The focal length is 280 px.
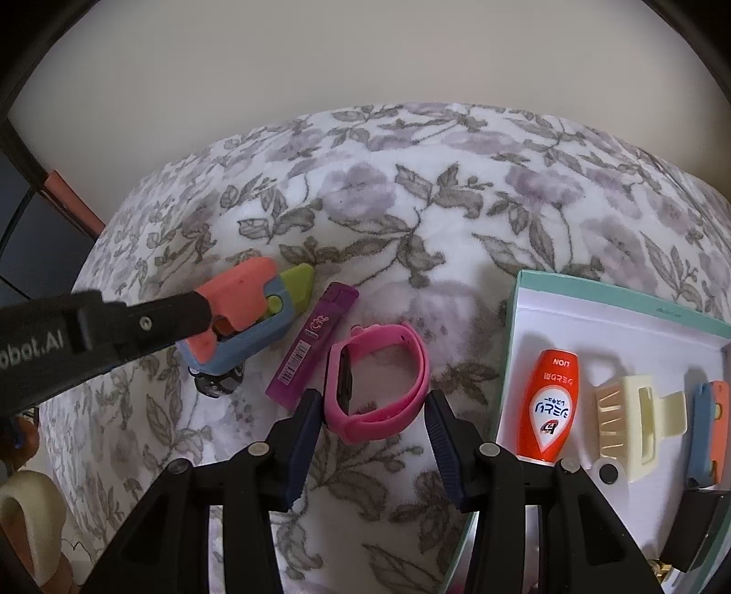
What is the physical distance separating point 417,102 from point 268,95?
226mm

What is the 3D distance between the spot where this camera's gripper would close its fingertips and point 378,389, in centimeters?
2.1

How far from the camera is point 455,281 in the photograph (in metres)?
0.16

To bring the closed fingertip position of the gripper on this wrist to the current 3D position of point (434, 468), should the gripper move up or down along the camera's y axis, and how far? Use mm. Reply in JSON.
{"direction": "down", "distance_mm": 37}

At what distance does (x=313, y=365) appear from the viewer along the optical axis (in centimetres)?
15.6

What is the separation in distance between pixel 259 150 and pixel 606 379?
42.9 cm

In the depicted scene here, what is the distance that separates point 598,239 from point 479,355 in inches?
5.22

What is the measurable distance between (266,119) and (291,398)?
43.0 cm

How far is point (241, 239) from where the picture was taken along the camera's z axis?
0.23m

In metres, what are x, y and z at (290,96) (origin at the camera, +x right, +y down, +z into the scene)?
(-0.117, -0.328, 0.301)

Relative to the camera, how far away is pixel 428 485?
123 mm

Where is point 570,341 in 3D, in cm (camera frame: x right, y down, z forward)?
(11.2, 1.1, 12.9)

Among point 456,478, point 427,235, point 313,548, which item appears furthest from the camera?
point 427,235

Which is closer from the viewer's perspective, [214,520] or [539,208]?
[214,520]

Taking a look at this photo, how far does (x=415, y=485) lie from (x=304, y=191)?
23.7cm

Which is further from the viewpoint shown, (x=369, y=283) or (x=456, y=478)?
(x=369, y=283)

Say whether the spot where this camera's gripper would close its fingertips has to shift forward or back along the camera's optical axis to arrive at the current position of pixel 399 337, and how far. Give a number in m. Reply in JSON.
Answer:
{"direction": "forward", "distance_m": 0.020}

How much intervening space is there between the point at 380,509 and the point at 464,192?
0.21 m

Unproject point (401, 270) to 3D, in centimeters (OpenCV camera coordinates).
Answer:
(2.0, -3.3, 17.5)

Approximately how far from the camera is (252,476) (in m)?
0.06

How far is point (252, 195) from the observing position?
0.26m

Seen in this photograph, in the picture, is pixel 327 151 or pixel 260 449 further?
pixel 327 151

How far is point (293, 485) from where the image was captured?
6.5 centimetres

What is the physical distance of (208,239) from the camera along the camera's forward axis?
247 millimetres

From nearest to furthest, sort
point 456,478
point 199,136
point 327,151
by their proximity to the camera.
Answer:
point 456,478, point 327,151, point 199,136

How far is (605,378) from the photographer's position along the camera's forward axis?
11.5 cm

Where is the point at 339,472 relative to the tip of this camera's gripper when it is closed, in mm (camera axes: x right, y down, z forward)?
(-18, 44, 6)
